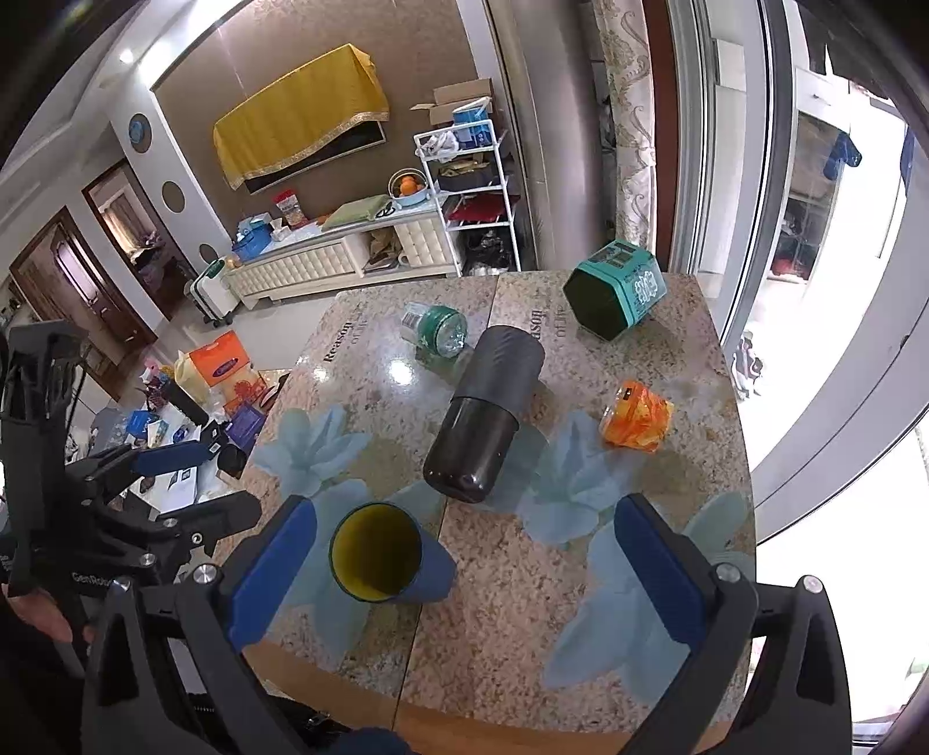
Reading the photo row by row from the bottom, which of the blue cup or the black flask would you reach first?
The blue cup.

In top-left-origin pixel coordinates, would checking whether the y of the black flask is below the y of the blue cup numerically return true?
Yes.

